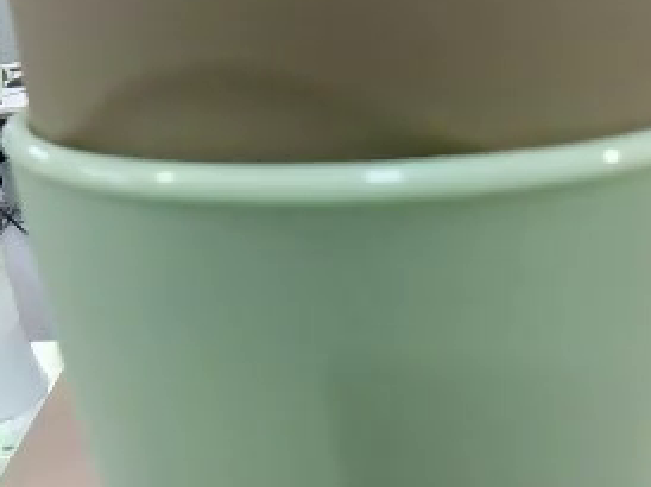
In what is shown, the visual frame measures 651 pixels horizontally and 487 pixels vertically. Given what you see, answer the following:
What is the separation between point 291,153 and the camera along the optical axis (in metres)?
0.063

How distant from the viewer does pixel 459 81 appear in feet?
0.196

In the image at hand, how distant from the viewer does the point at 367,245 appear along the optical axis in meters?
0.061

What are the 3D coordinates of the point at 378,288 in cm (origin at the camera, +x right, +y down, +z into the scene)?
(0.4, 0.3, 6.2)

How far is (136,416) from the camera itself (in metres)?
0.076

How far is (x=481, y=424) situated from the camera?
0.222 feet

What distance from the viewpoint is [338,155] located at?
0.062 m

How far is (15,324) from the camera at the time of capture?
818mm

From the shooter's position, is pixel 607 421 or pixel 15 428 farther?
pixel 15 428

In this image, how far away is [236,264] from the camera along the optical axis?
6.3 cm

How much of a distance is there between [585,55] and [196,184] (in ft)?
0.101

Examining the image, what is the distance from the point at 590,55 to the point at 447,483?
0.037m

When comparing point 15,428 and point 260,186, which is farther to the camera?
point 15,428

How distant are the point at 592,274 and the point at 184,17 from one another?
0.037 m

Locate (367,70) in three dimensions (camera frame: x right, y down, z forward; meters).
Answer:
(0.003, -0.012, 0.060)

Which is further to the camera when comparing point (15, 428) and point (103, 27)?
point (15, 428)

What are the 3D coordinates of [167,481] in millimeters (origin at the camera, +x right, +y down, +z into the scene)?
(-15, 22, 77)

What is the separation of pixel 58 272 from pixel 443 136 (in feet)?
0.121

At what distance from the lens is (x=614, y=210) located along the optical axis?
6.3cm

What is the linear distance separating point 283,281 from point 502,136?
19 millimetres

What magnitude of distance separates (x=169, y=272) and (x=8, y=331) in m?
0.804
